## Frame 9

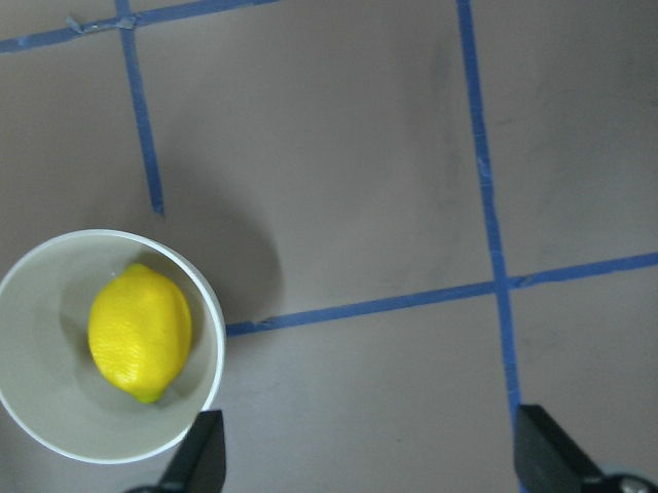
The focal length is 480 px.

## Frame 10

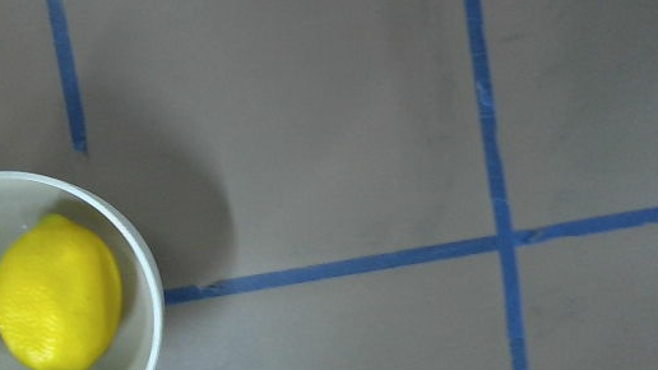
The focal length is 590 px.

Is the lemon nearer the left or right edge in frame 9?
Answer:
left
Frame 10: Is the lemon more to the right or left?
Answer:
left
